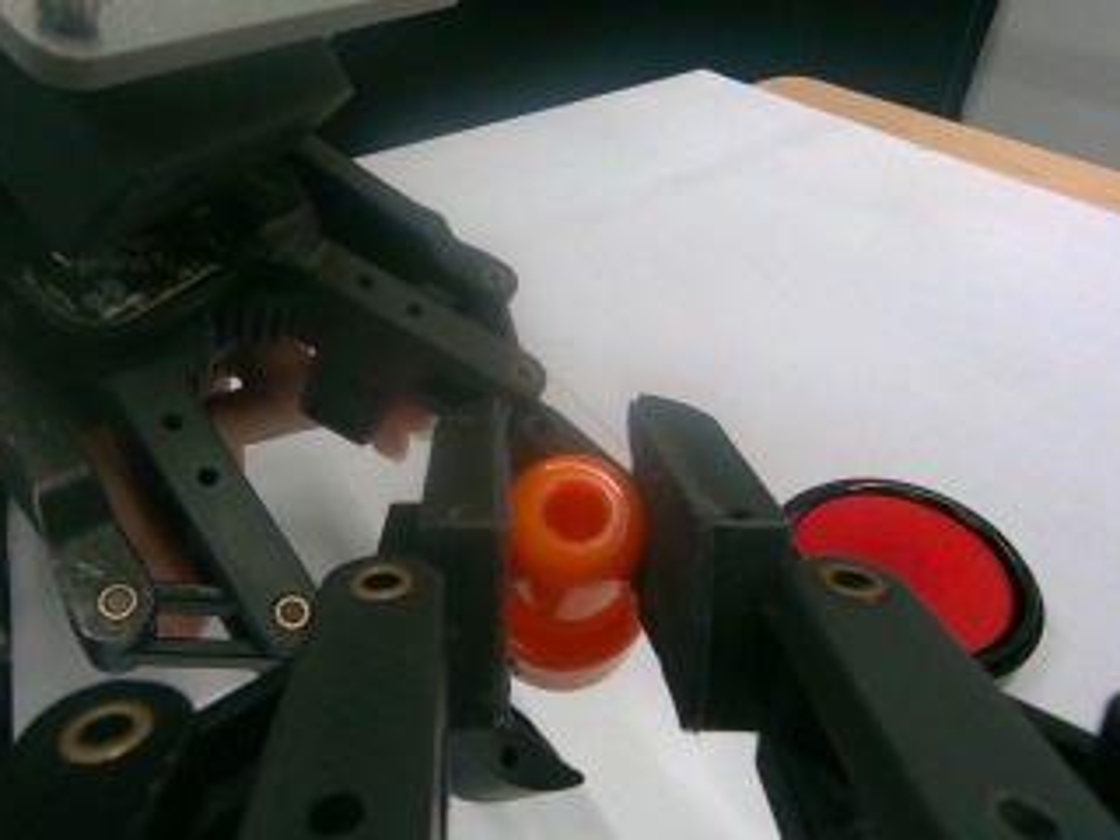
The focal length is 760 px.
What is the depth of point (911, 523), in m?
0.217
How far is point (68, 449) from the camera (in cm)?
10.4
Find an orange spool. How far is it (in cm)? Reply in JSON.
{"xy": [579, 530], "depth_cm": 9.5}
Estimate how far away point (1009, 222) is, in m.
0.370
